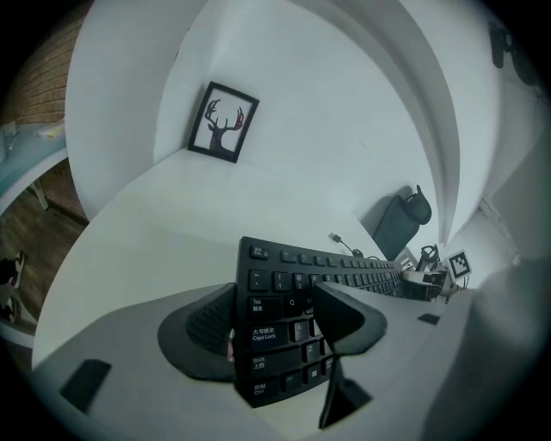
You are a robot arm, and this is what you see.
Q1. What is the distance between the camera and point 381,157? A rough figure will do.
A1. 47 centimeters, roughly.

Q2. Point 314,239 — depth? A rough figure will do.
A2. That's 28 centimeters.

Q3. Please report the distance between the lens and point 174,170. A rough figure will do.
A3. The camera is 22 centimeters from point 174,170.

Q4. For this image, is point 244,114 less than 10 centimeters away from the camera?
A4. Nope

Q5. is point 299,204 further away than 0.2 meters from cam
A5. Yep

